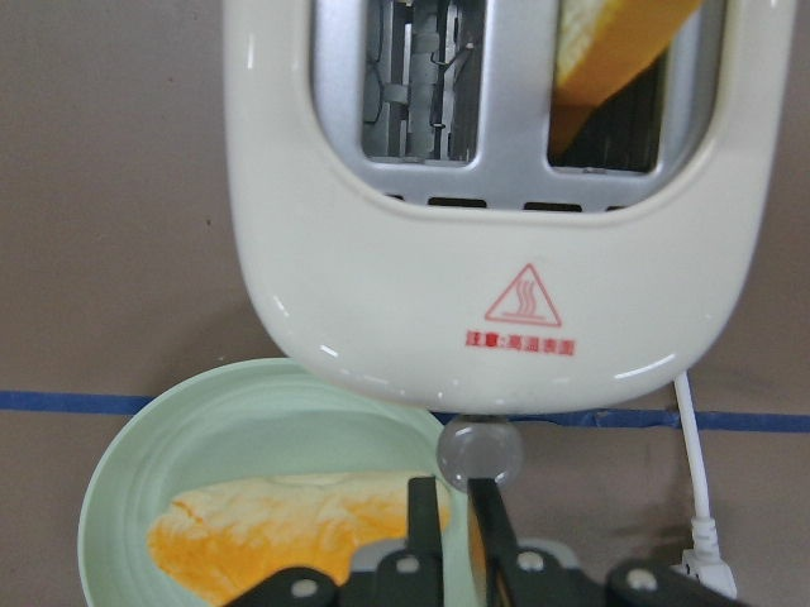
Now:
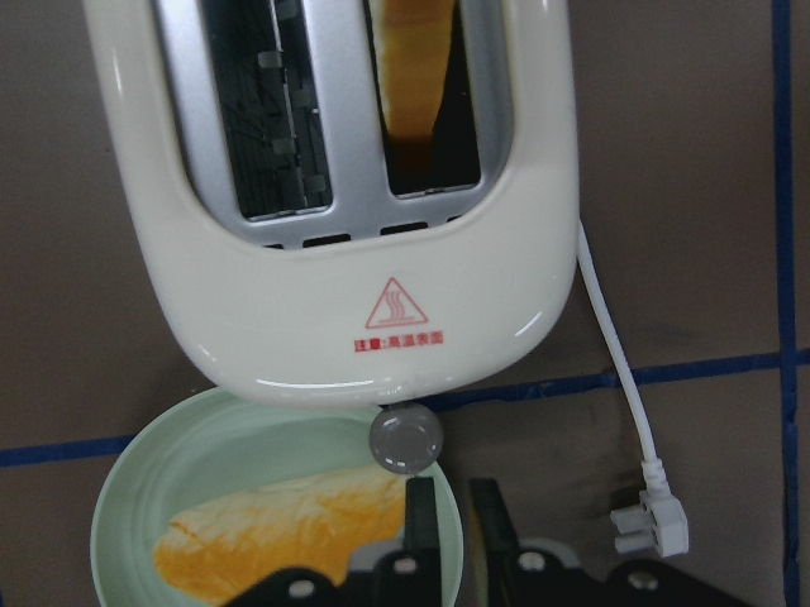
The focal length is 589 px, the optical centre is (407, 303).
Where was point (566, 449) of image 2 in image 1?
[613, 490]
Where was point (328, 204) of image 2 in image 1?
[467, 160]
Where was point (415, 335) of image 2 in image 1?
[542, 340]
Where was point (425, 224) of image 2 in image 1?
[579, 208]
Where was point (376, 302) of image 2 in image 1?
[504, 290]
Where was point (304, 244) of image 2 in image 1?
[430, 202]
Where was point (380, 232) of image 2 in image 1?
[523, 206]
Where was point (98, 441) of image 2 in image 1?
[108, 398]
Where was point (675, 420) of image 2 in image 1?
[736, 478]
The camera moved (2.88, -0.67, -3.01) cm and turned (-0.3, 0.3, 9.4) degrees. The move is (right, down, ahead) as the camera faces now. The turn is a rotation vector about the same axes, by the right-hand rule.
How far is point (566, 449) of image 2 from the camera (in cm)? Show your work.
Match in image 1: (613, 490)
Lens distortion: small
Without the rotation = (613, 490) rotated by (0.3, -0.3, -9.4) degrees = (637, 451)
Shift in x = 637 - 566 = 71 px
Pixels from centre = 637 - 407 = 230 px
Depth = (focal length * move right - pixels from centre * move ahead) / shift = (589 * 2.88 - 230 * (-3.01)) / 71 = (1696.32 - (-692.3)) / 71 = 2388.62 / 71 = 33.6 cm
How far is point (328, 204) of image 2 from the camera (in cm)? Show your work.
Match in image 1: (467, 160)
Lens distortion: small
Without the rotation = (467, 160) rotated by (0.3, -0.3, -9.4) degrees = (440, 149)
Shift in x = 440 - 328 = 112 px
Pixels from centre = 440 - 407 = 33 px
Depth = (focal length * move right - pixels from centre * move ahead) / shift = (589 * 2.88 - 33 * (-3.01)) / 112 = (1696.32 - (-99.33)) / 112 = 1795.65 / 112 = 16.0 cm
